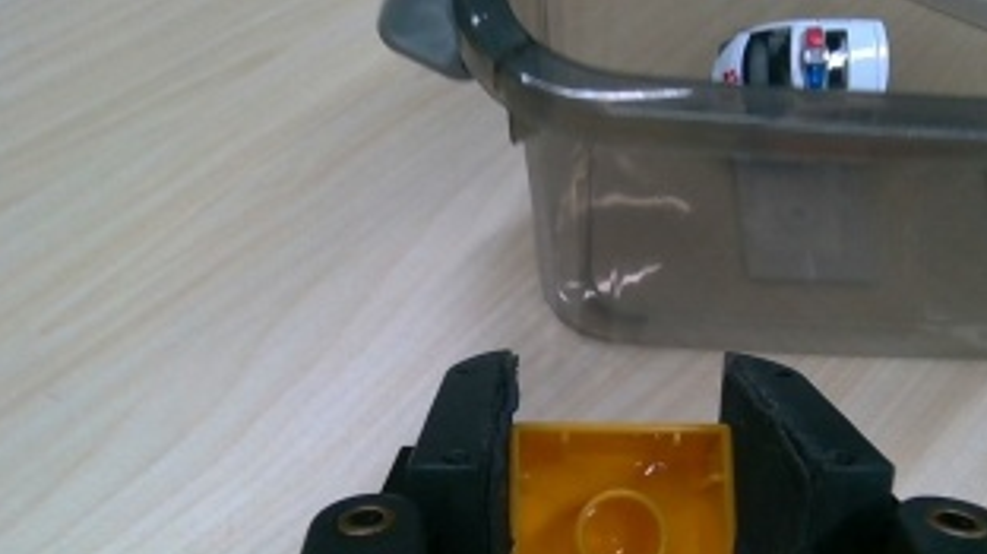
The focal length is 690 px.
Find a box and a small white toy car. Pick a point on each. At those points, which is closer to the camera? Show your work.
Box: at (963, 213), depth ≈ 15.6 cm
Small white toy car: at (814, 52), depth ≈ 24.7 cm
Depths: 15.6 < 24.7
Closer to the camera: box
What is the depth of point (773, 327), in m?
0.227
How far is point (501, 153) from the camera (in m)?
0.283
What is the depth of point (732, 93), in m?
0.124
